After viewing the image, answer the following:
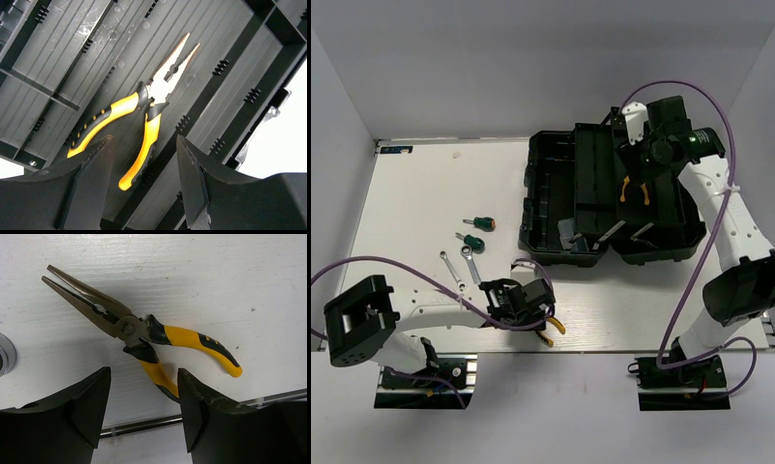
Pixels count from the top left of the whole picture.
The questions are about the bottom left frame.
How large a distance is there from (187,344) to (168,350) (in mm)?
18

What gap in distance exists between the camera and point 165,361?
16.0cm

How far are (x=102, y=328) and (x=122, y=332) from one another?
1.4 cm

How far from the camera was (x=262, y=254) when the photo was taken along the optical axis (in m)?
0.135

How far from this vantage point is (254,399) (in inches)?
7.94

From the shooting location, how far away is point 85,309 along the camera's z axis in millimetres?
125

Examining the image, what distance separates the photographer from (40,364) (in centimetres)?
14.2

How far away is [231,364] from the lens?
6.37 inches

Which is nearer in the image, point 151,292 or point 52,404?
point 52,404

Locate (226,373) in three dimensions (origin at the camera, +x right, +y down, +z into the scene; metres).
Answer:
(0.073, 0.022, 0.178)

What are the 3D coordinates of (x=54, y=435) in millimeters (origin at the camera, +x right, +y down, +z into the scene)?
(-33, 30, 65)

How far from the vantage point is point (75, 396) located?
3.42 inches

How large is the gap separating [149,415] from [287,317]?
0.154 m

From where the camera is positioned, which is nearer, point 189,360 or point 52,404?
point 52,404

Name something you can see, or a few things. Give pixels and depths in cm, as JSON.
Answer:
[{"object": "metal rail", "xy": [143, 423], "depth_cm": 18.7}]

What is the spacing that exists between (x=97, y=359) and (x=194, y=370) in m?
0.085

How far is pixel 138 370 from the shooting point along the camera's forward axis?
16.0 cm
